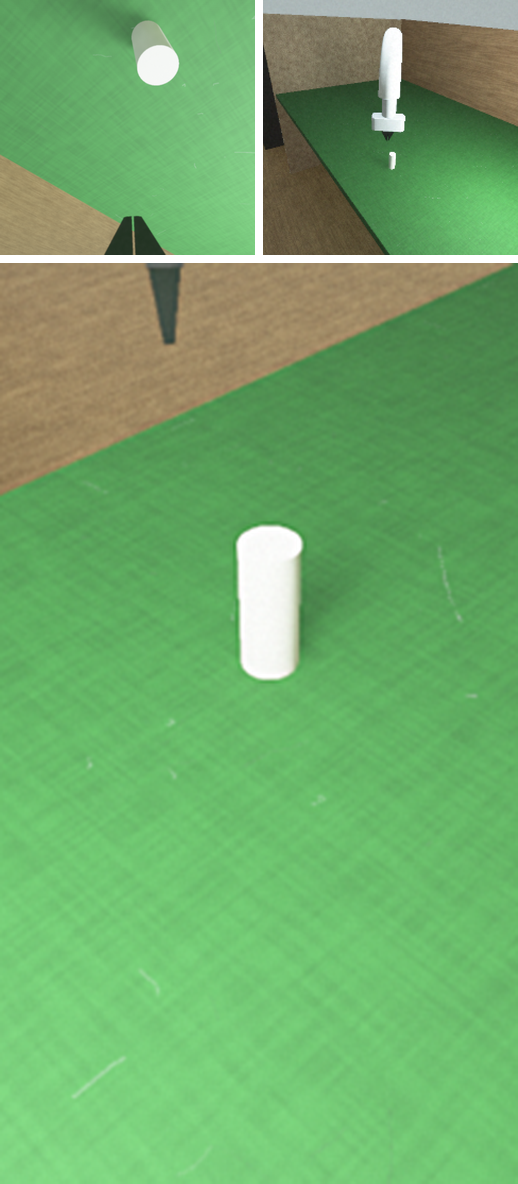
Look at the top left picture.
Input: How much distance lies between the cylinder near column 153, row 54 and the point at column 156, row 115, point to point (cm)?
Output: 11.9 centimetres
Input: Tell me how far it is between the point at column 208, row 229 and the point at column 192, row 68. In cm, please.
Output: 32.3 centimetres
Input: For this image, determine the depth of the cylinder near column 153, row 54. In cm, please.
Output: 14.9 centimetres
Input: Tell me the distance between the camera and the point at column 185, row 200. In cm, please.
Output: 36.4 centimetres
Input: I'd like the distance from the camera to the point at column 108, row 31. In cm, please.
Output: 20.5 centimetres
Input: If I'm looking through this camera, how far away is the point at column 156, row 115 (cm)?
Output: 26.2 centimetres
